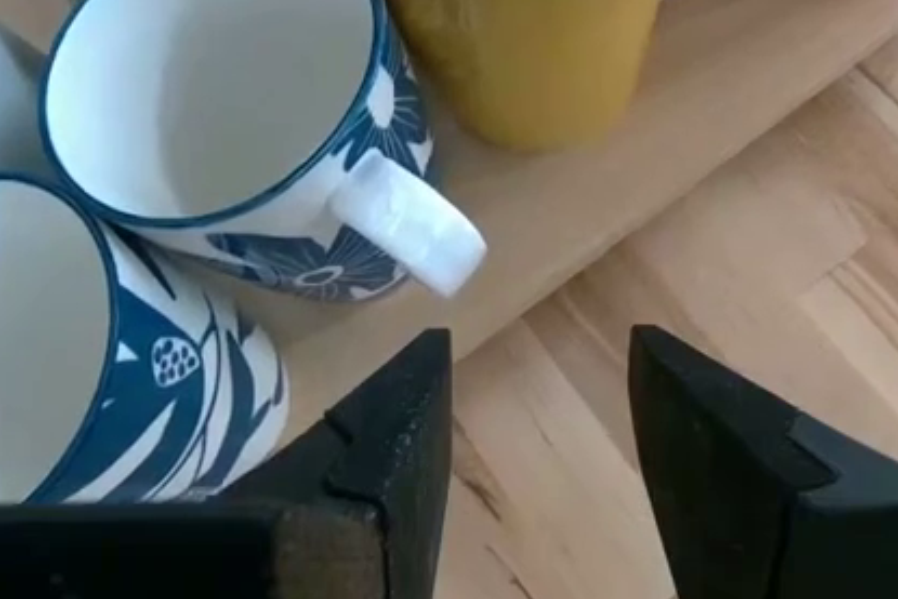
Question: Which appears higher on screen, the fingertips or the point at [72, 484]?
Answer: The fingertips

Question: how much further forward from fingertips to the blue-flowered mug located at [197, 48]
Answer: Approx. 93 millimeters

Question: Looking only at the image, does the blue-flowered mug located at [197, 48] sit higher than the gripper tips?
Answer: Yes

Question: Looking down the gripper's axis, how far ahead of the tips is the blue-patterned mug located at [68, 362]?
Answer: Approx. 33 millimeters

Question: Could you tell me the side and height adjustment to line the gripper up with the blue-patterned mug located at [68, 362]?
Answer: 97 millimeters left; 20 millimeters down

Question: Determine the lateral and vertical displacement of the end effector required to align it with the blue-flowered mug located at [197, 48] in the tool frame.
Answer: 84 millimeters left; 38 millimeters up

